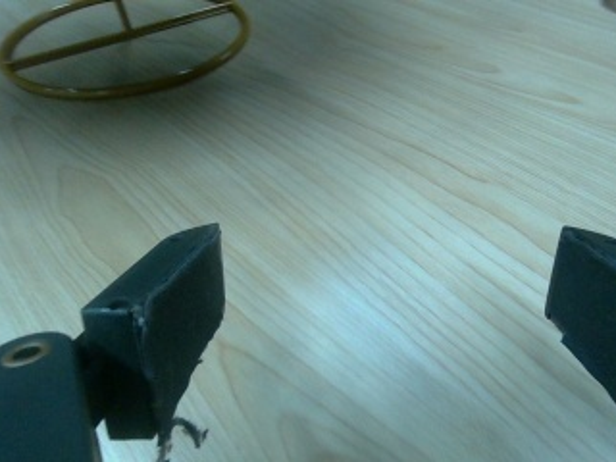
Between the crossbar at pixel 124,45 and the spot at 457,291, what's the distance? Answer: 0.277 meters
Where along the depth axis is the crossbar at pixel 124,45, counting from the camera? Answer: 0.297 meters
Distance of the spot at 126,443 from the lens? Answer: 0.101 meters
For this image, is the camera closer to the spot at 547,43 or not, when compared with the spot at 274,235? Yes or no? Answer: no
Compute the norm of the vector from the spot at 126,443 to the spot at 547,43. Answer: 0.323 meters
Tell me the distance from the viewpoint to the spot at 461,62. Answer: 0.260 meters
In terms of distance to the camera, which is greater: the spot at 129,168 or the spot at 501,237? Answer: the spot at 129,168
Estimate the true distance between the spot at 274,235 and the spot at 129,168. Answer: 0.083 meters
